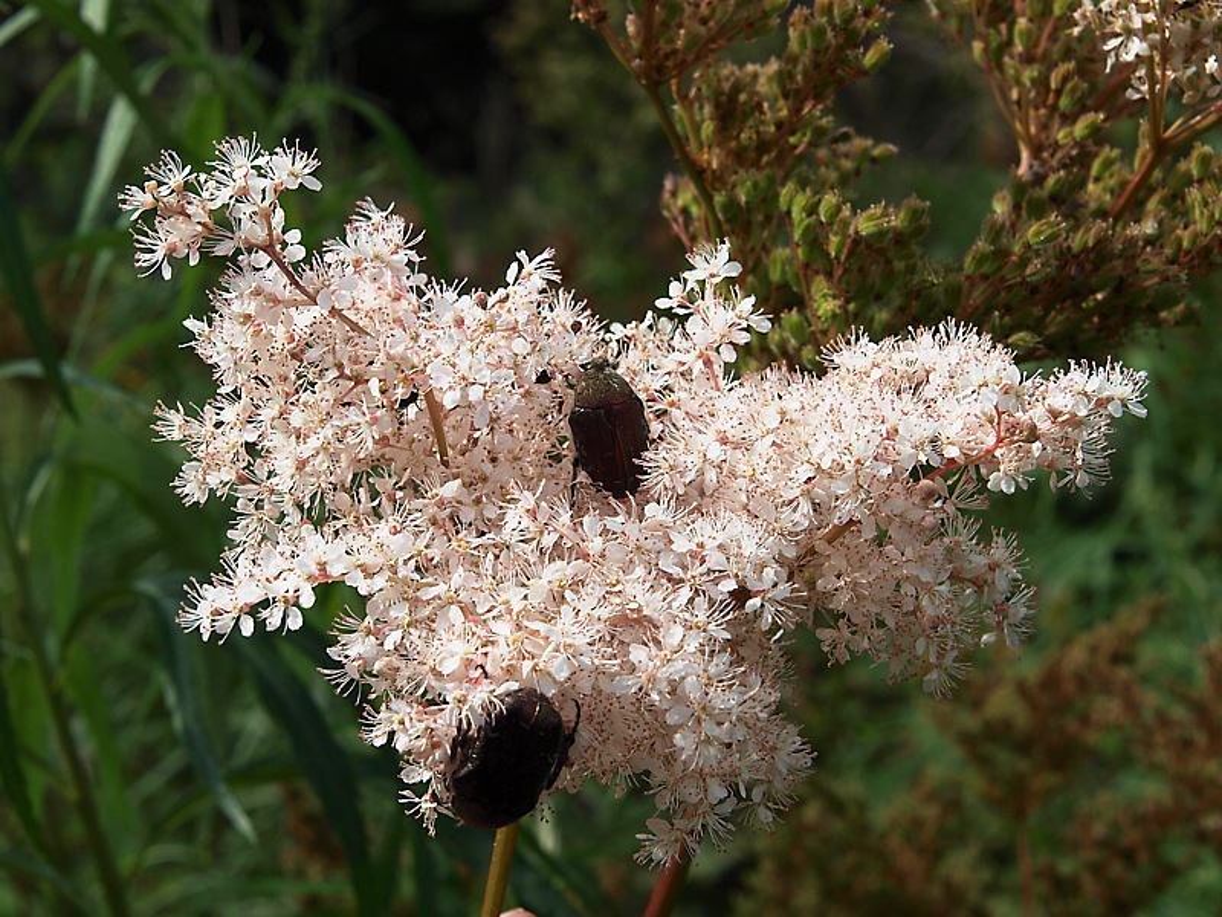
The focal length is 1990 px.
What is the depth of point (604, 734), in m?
0.255
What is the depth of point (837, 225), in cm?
29.6
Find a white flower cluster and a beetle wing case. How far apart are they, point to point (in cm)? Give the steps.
White flower cluster: at (565, 561), depth ≈ 25.3 cm
Beetle wing case: at (507, 761), depth ≈ 24.6 cm
Offset across the image ≈ 2.5 cm
Depth offset = 25.3 − 24.6 = 0.7 cm
Straight-line distance = √(offset across the image² + depth offset²) = √(2.5² + 0.7²) = 2.6 cm
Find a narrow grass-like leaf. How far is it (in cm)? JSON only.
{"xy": [188, 699], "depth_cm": 38.7}
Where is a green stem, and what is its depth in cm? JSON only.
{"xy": [662, 112], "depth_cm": 30.3}
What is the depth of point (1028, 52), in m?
0.325
